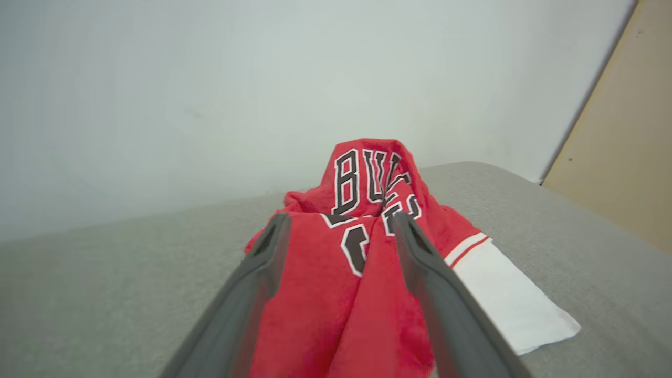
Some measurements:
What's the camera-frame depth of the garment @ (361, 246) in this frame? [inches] around 7.7in
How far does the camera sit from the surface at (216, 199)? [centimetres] around 49.8cm
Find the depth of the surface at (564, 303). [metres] around 0.240m
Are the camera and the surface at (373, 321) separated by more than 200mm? no
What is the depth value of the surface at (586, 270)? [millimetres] around 289mm
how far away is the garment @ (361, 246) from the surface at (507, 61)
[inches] around 32.0in
